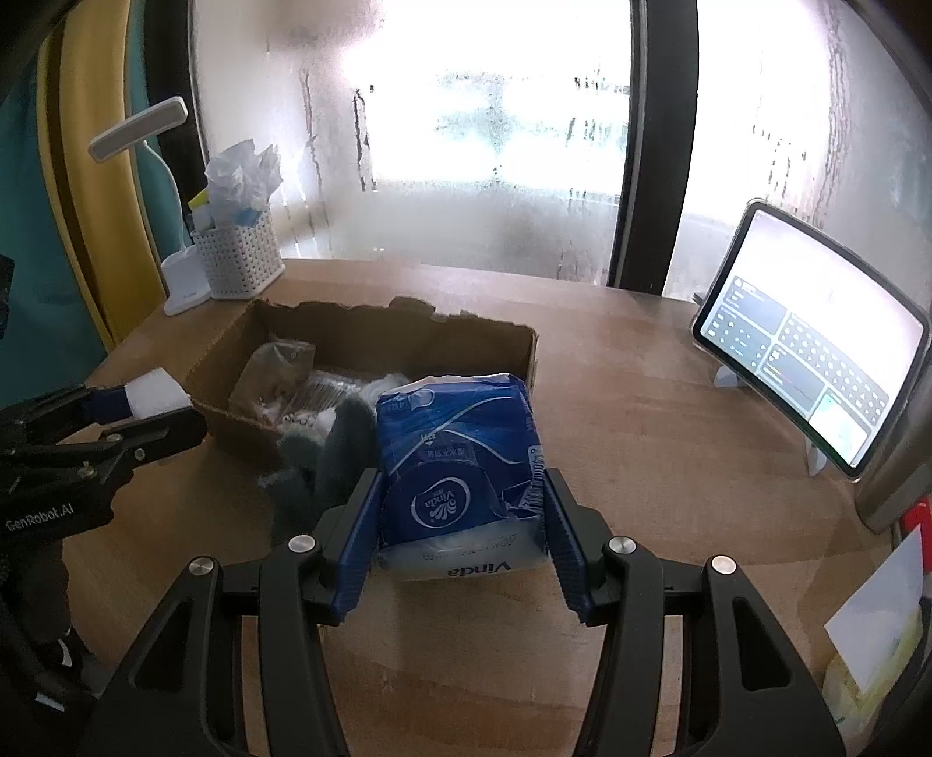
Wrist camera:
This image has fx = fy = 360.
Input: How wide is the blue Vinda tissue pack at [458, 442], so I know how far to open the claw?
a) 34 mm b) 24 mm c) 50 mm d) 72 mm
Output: c
